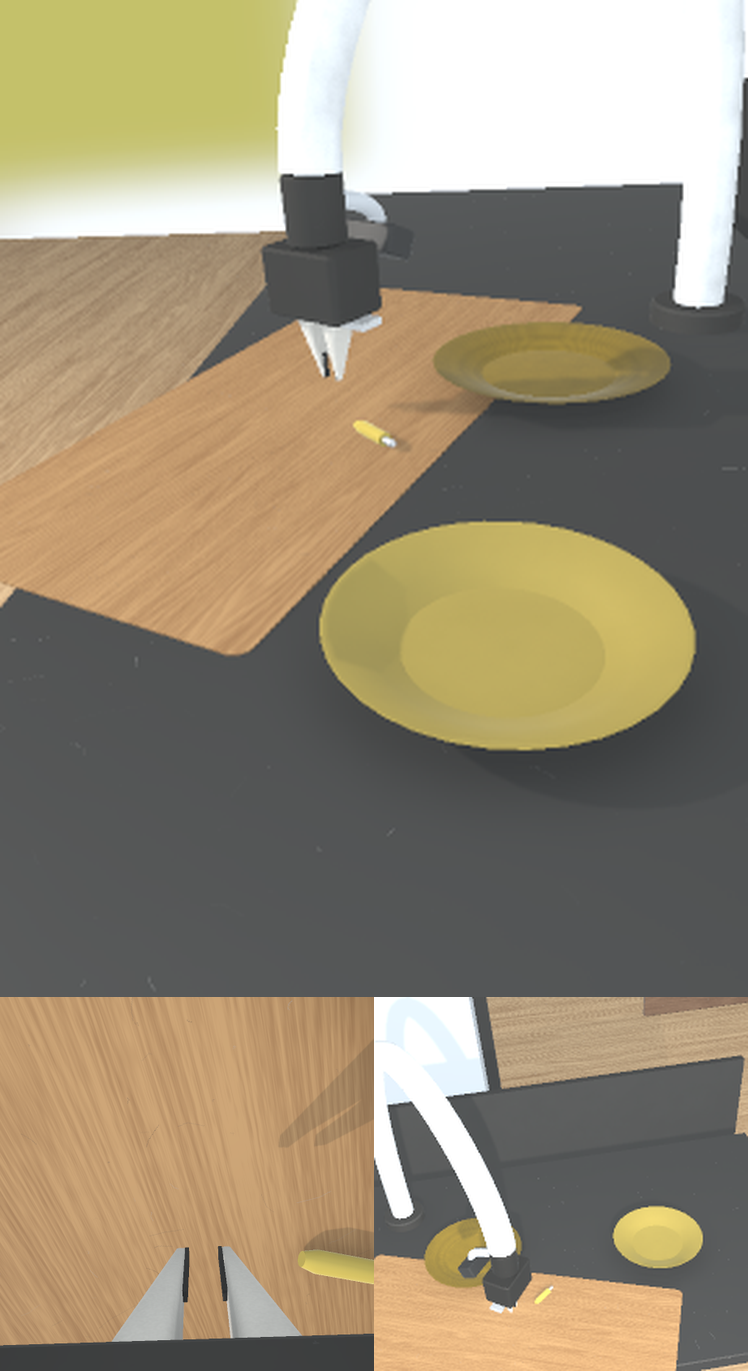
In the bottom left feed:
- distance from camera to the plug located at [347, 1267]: 12.1 cm.
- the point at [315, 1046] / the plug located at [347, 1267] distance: 9.0 cm.
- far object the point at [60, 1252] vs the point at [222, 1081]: The point at [60, 1252].
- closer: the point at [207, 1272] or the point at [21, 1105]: The point at [21, 1105].
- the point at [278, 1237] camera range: 12.9 cm.
